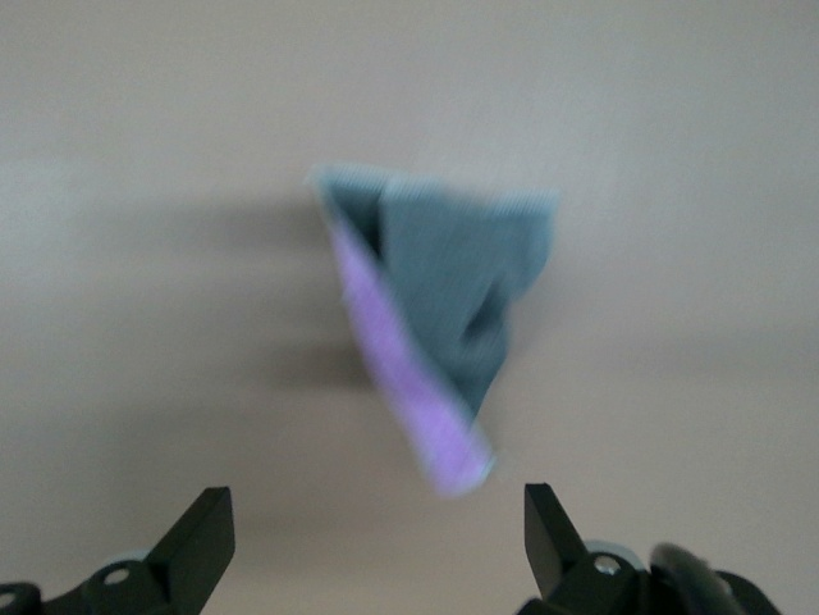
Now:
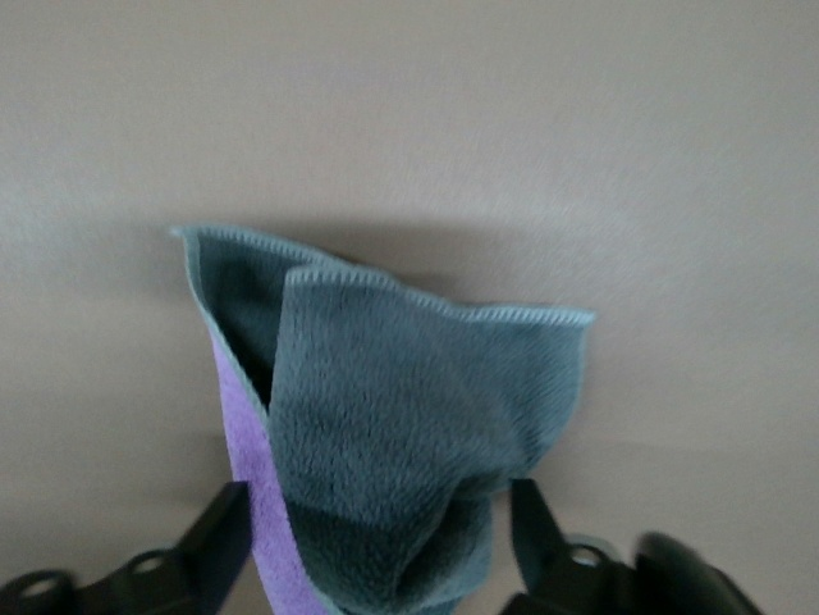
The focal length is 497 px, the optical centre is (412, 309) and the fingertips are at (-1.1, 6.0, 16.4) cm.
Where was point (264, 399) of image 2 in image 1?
[379, 257]
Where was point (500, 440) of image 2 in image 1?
[511, 264]
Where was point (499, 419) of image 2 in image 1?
[509, 257]
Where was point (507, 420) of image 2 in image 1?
[513, 259]
